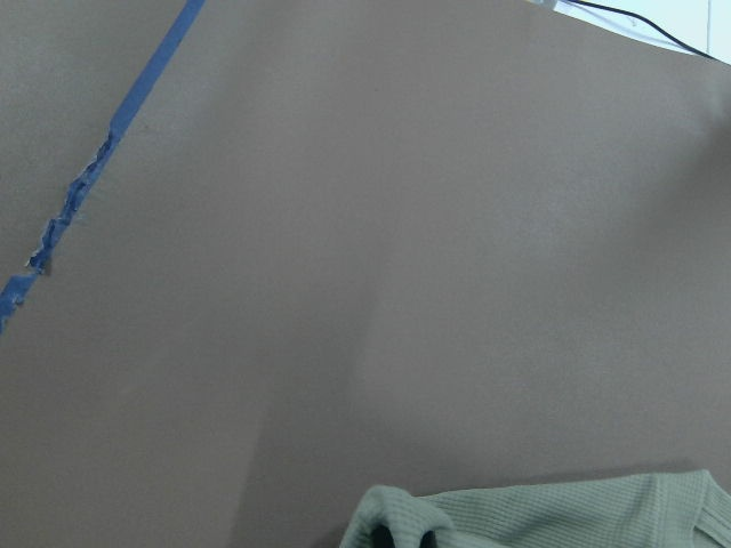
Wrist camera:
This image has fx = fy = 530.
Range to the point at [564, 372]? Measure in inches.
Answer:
10.5 in
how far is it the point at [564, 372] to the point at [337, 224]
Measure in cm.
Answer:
13.8 cm
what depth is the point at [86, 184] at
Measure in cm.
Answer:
26.6 cm
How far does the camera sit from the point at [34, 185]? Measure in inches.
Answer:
10.3 in
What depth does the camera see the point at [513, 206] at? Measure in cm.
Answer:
29.9 cm
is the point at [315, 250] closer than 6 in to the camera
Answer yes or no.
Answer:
no
